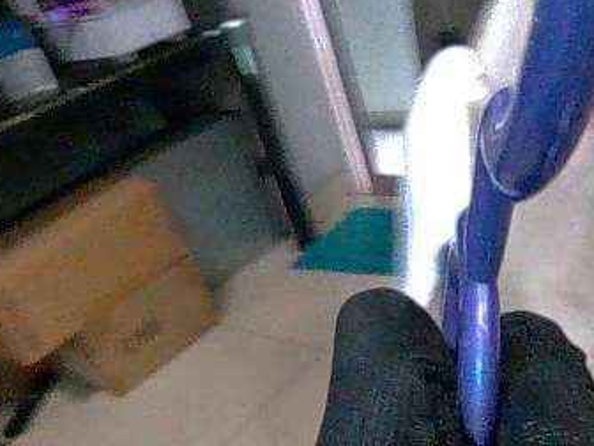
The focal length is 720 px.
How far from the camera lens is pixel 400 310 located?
8.3 centimetres

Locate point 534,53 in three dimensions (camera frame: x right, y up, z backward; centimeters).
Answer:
(2.1, 1.5, -6.0)

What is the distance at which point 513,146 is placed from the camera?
65 mm

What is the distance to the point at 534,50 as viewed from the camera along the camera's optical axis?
0.060m

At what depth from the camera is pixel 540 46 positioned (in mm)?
59

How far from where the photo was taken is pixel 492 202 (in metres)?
0.070

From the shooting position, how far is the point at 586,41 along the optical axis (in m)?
0.057

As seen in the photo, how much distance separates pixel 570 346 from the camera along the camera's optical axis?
3.10 inches

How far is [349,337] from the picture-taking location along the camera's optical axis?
0.081 m

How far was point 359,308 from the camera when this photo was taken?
0.085 m
